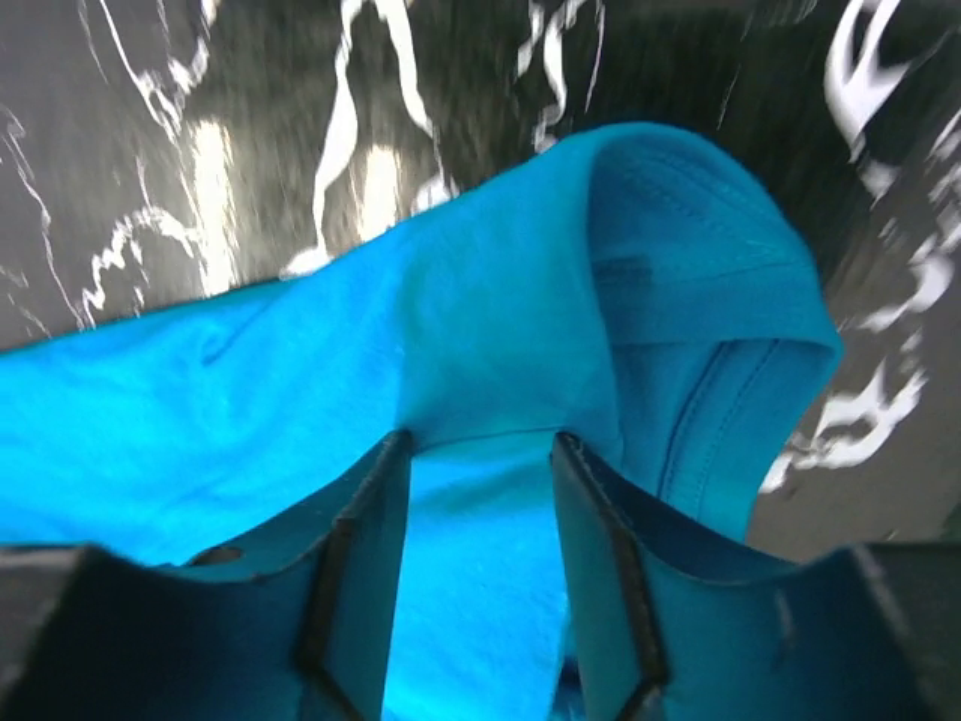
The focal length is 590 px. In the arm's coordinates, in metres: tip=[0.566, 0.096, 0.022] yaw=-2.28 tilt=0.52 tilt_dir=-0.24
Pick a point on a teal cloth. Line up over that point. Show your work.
Teal cloth: pixel (619, 293)
Spot straight below the gripper: (479, 443)
Gap right in the picture ≈ 0.032 m
Gap up in the picture ≈ 0.041 m
Picture right, in the arm's axes = (cos(yaw), sin(yaw)) = (cos(-2.28), sin(-2.28)) = (-0.651, -0.759)
Picture up, in the arm's axes = (-sin(yaw), cos(yaw)) = (0.759, -0.651)
Move = gap right * picture right + gap up * picture up = 0.032 * (-0.651, -0.759) + 0.041 * (0.759, -0.651) = (0.010, -0.051) m
Goal = tip + move = (0.566, 0.096) + (0.010, -0.051) = (0.576, 0.045) m
Distance to move = sqrt(0.010^2 + (-0.051)^2) = 0.052 m
Already lined up (within 0.02 m)? 0.052 >= 0.02, so no
